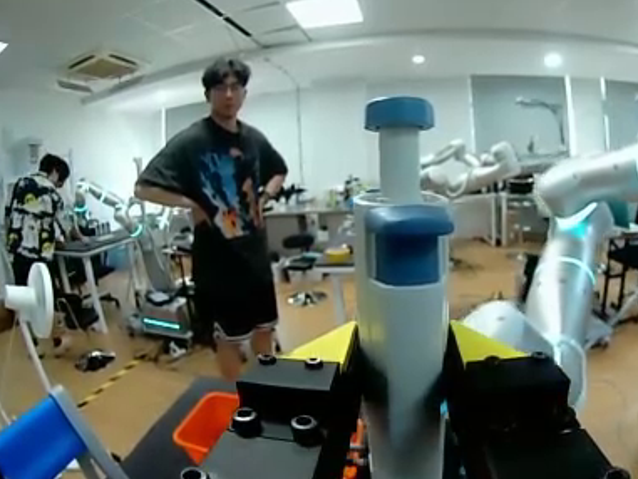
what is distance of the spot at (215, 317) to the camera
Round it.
137 centimeters
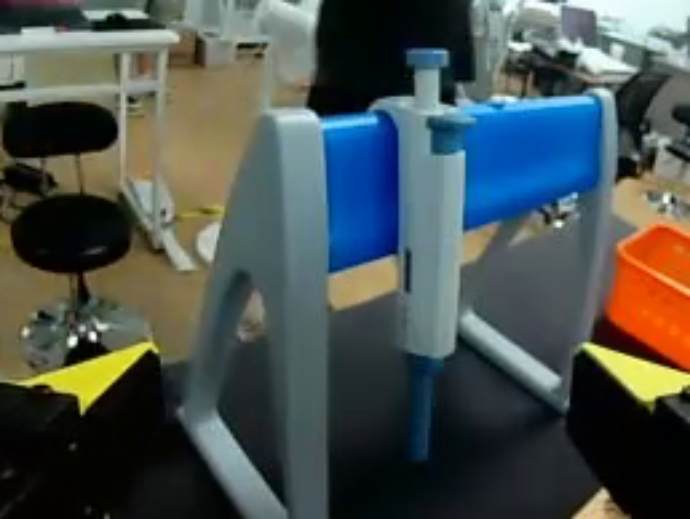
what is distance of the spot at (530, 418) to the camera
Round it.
47 centimeters
